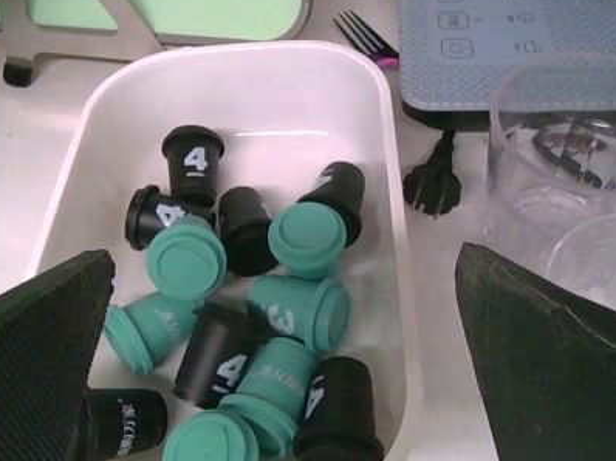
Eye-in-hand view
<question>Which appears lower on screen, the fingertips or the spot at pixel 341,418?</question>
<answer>the spot at pixel 341,418</answer>
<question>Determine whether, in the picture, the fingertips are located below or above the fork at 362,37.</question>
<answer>below</answer>
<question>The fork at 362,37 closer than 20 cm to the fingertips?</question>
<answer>no</answer>
